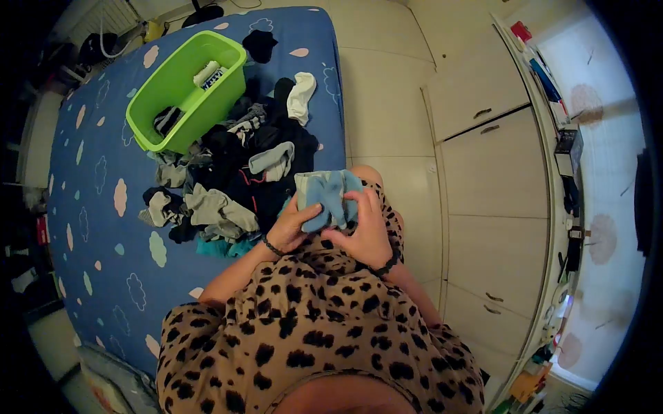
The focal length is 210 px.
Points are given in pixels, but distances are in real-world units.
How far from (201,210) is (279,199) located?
0.21 metres

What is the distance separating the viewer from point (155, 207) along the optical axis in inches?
19.02

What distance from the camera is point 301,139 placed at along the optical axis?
0.56m

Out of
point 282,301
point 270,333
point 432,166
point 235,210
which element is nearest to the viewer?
point 270,333

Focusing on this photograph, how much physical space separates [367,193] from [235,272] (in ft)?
0.96

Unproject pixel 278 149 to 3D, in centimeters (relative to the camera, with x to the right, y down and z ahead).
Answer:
(-12.3, -13.0, 51.3)

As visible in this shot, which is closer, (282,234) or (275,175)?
(282,234)

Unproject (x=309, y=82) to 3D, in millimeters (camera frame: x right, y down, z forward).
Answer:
(-52, -344, 546)

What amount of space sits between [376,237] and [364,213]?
4.7 cm

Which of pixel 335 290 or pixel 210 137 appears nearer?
pixel 335 290

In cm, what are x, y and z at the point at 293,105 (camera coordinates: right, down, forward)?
(-9.6, -26.3, 53.9)

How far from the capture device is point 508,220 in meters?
0.85

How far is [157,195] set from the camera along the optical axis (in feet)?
1.53

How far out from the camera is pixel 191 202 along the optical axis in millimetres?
442

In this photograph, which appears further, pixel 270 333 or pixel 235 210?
pixel 235 210

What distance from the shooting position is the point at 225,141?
51.1 centimetres

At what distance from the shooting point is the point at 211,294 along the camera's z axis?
1.127ft

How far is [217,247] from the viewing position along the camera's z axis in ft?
1.68

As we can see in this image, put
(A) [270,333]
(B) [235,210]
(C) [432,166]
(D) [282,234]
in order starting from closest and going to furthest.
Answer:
(A) [270,333], (D) [282,234], (B) [235,210], (C) [432,166]

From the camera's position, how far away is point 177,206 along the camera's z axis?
498mm

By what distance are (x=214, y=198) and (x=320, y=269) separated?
30.2 centimetres

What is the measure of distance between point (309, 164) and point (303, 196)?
220mm

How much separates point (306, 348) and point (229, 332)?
9.7cm
